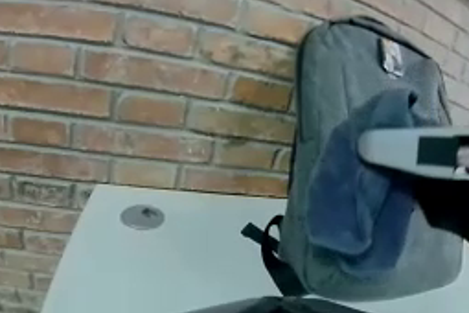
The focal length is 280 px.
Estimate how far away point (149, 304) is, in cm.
26.5
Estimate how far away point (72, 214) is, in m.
0.446
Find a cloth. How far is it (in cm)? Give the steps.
Location: (376, 183)
Endpoints: (314, 176), (409, 186)
Span in the image = √((409 - 314)² + (186 - 176)²) = 96 px
Physical span ≈ 7.5 cm
Distance from the camera = focal length · physical span / span in the image = 280 · 7.5 / 96 = 21.9 cm
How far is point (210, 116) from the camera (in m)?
0.458
